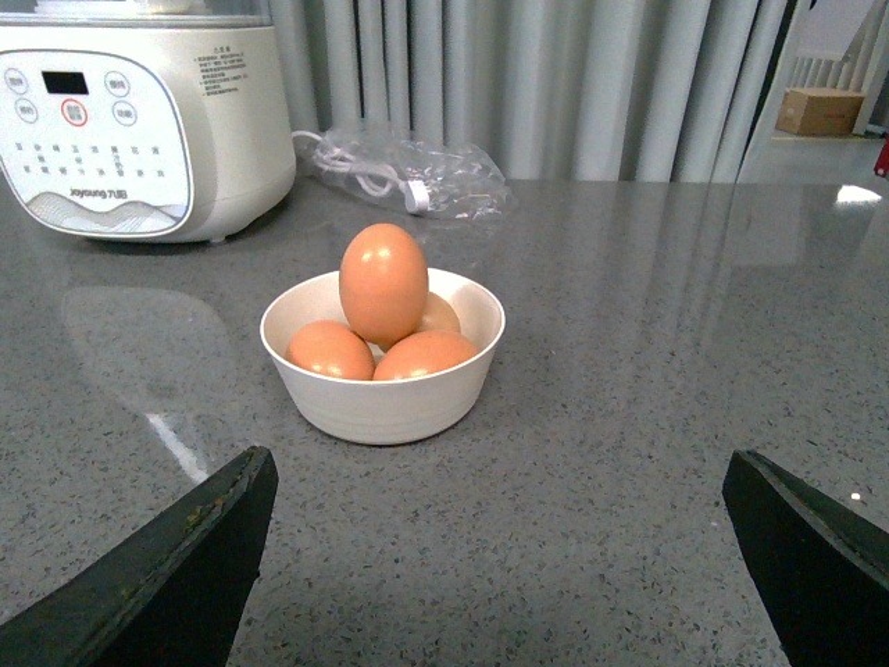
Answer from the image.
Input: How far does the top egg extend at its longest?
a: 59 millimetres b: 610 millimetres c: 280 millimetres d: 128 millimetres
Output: a
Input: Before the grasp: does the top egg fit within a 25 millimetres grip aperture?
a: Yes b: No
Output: b
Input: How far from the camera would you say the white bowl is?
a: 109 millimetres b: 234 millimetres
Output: b
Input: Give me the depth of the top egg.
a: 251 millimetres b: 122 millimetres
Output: a
